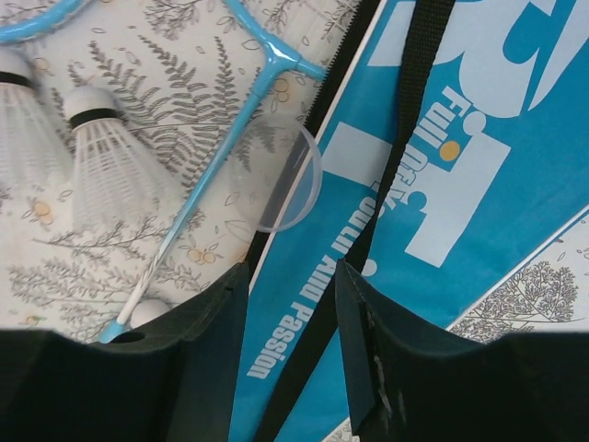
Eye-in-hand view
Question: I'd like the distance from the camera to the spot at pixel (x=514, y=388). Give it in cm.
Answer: Roughly 3 cm

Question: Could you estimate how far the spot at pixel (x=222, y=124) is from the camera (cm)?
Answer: Roughly 22 cm

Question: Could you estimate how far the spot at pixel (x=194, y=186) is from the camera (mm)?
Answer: Roughly 232 mm

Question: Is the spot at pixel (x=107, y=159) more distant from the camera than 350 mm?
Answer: No

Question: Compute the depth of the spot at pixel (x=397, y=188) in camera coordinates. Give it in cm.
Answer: Roughly 22 cm

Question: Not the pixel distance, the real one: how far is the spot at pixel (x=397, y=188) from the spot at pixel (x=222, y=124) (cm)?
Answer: Roughly 11 cm

